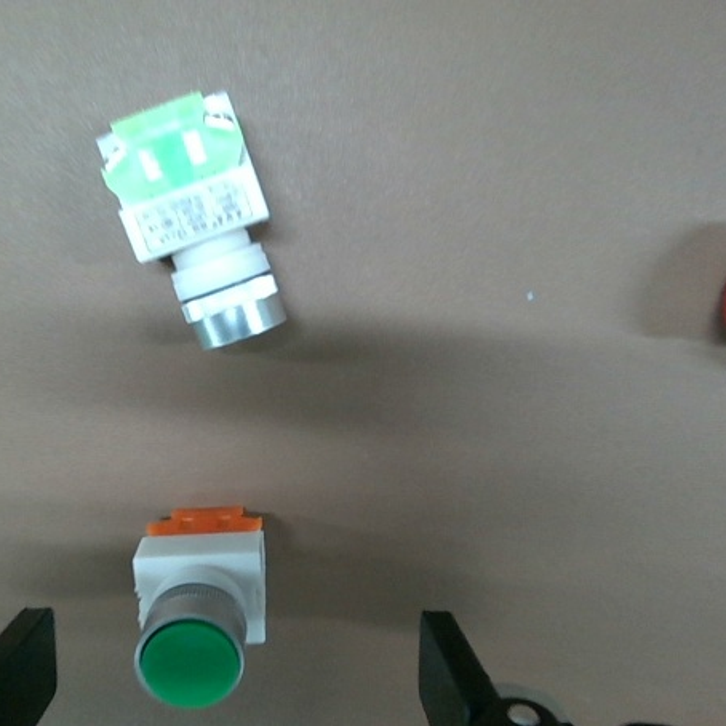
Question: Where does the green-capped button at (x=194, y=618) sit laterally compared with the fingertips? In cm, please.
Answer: 1.1 centimeters to the left

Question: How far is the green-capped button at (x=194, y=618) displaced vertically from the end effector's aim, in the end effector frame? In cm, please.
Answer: 0.6 centimeters up

